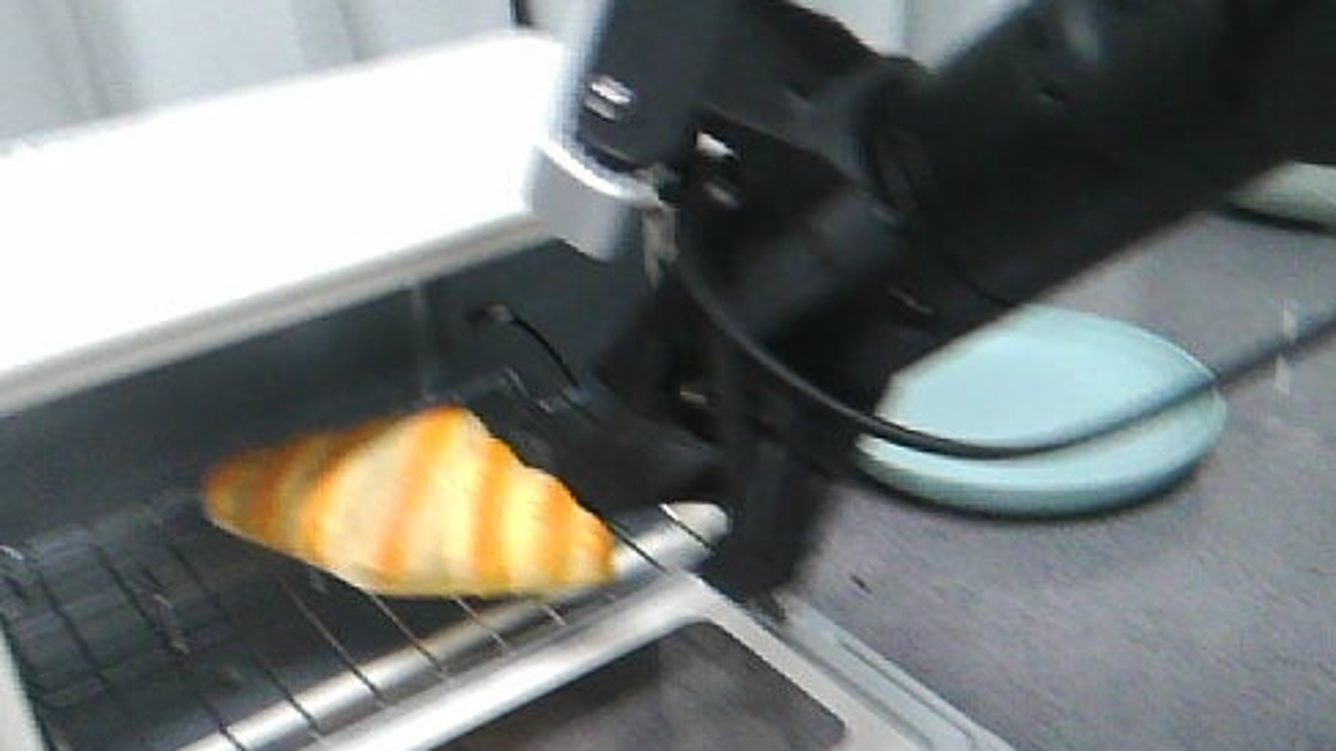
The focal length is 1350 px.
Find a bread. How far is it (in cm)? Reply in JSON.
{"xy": [401, 505], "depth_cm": 45.6}
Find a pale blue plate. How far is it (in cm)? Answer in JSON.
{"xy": [1043, 371], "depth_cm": 73.4}
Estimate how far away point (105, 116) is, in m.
0.647
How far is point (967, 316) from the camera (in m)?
0.308
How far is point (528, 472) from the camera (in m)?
0.474
